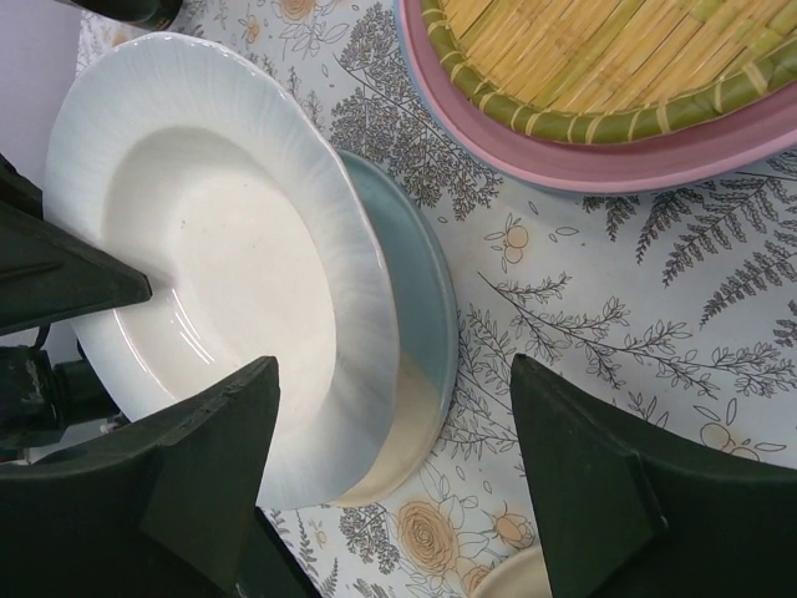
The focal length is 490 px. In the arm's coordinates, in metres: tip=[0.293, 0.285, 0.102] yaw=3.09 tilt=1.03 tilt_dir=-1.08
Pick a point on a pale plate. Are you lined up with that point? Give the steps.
Pale plate: pixel (414, 252)
Spot straight below the gripper: (394, 367)
Offset right in the picture: about -0.054 m (measured parallel to the ground, though from here the point appears right of the landing spot)
Offset up in the picture: about 0.040 m
Picture right, in the arm's axes = (cos(yaw), sin(yaw)) = (cos(3.09), sin(3.09)) = (-0.999, 0.052)
Picture up, in the arm's axes = (-sin(yaw), cos(yaw)) = (-0.052, -0.999)
Move = offset right * picture right + offset up * picture up = -0.054 * (-0.999, 0.052) + 0.040 * (-0.052, -0.999) = (0.052, -0.043) m
Goal = tip + move = (0.293, 0.285) + (0.052, -0.043) = (0.345, 0.242) m
Distance to move = sqrt(0.052^2 + (-0.043)^2) = 0.067 m
Lined up (within 0.02 m)? 0.067 >= 0.02, so no
